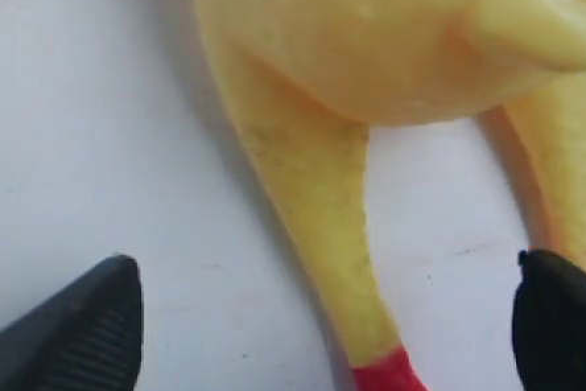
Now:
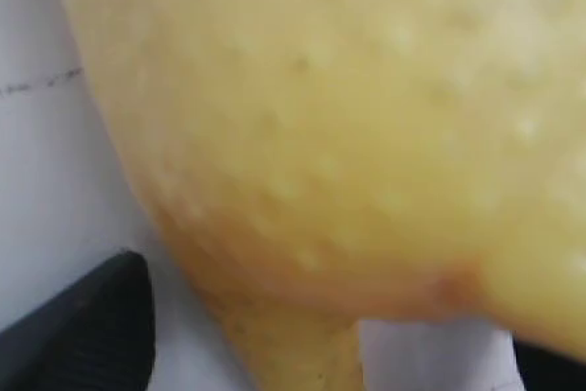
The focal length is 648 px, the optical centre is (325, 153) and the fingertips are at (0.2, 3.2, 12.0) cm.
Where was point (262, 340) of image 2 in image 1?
[293, 172]
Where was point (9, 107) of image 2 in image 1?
out of view
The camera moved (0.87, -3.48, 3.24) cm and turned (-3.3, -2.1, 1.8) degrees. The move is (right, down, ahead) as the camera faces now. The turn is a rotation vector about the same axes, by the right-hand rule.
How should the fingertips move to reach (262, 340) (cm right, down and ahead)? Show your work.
Same point in image 1: (293, 172)
Lens distortion: small
With the camera's turn undone = (293, 172) rotated by (3.3, 2.1, -1.8) degrees = (317, 135)
Shift in y = 135 - 340 = -205 px
Pixels from centre = 135 - 153 = -18 px
Depth = (focal length * move down - pixels from centre * move ahead) / shift = (648 * (-3.48) - (-18) * 3.24) / (-205) = (-2255.04 - (-58.32)) / (-205) = -2196.72 / (-205) = 10.7 cm
Right of the camera = (x - centre x) * depth / focal length = (262 - 325) * 10.7 / 648 = -1.0 cm
Down from the camera = (y - centre y) * depth / focal length = (340 - 153) * 10.7 / 648 = 3.1 cm
Offset = (right, down, depth) - fingertips = (-1.0, 3.1, 10.7) - (0.2, 3.2, 12.0) = (-1.2, -0.1, -1.3) cm
Would closing now pinch that exact spot? yes
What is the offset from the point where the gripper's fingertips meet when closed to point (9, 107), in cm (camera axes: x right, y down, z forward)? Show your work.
Same point in image 1: out of view, so can't triangulate
Estimated depth ~ 11.8 cm
Right of the camera = (x - centre x) * depth / focal length = (9 - 325) * 11.8 / 648 = -5.8 cm
Down from the camera = (y - centre y) * depth / focal length = (107 - 153) * 11.8 / 648 = -0.8 cm
Offset = (right, down, depth) - fingertips = (-5.8, -0.8, 11.8) - (0.2, 3.2, 12.0) = (-6.0, -4.0, -0.2) cm
Would closing now pinch that exact spot? no
